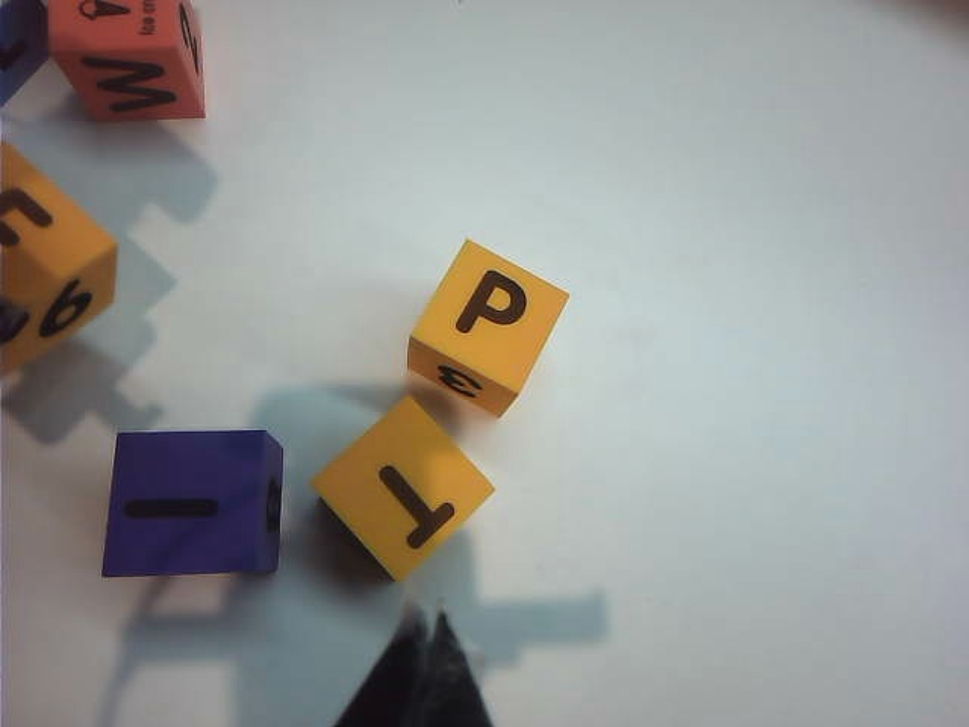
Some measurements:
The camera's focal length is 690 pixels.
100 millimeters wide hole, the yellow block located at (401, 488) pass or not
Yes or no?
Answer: yes
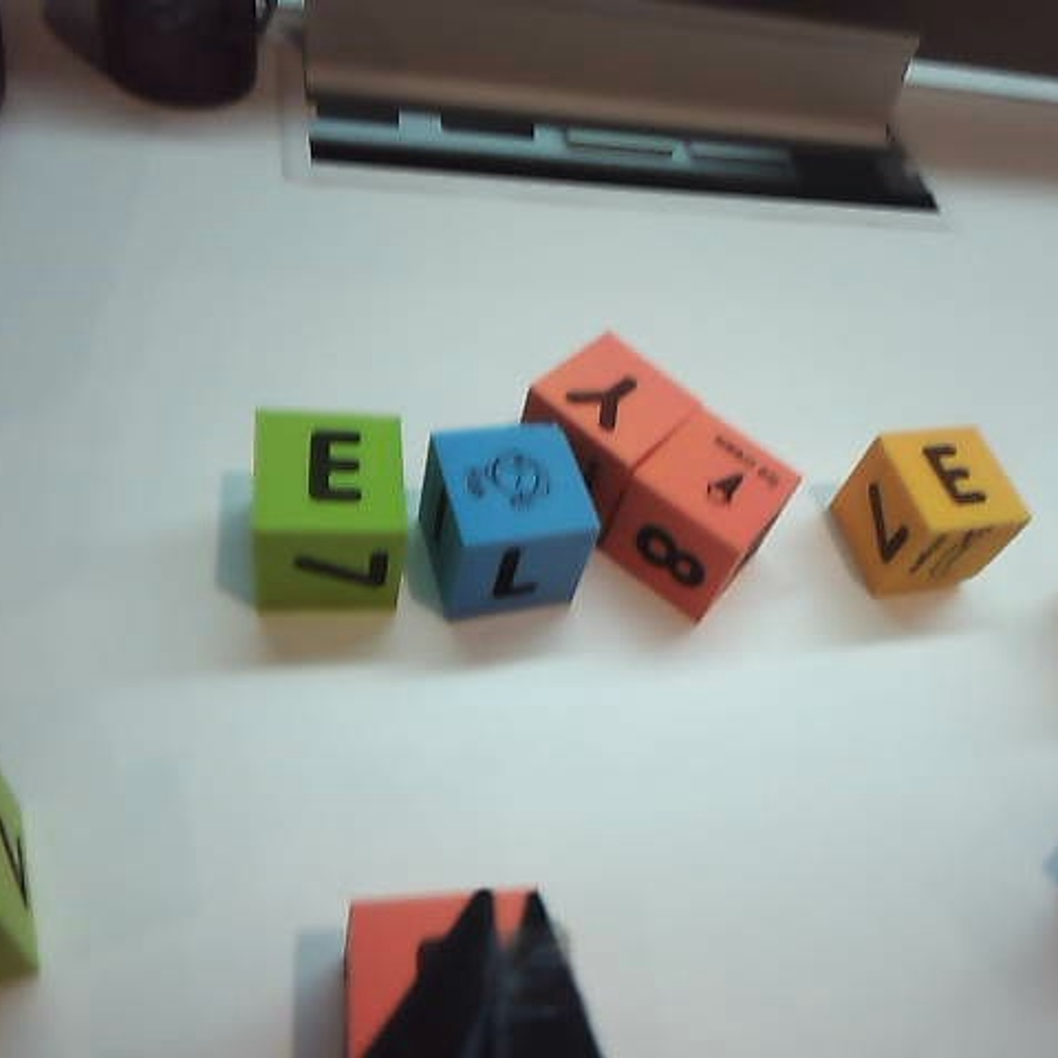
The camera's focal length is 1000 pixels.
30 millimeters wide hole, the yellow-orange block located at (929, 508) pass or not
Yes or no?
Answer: no
